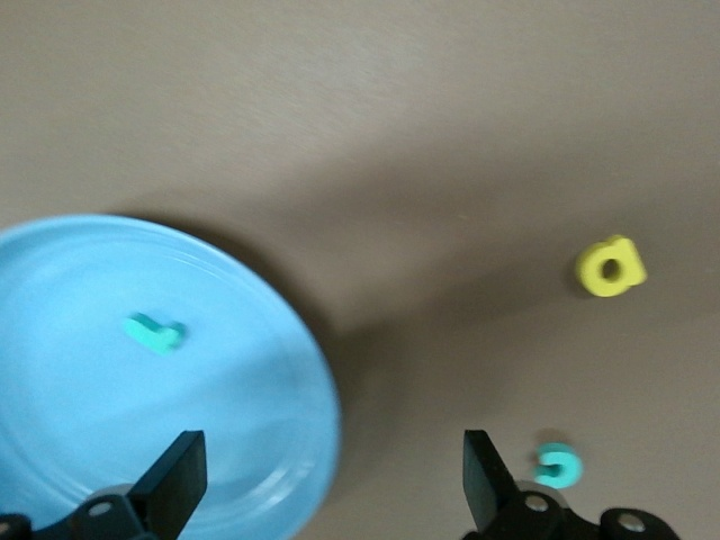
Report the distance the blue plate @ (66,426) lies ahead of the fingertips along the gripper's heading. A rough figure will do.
I'd say 0.06 m.

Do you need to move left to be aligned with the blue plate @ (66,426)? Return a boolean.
True

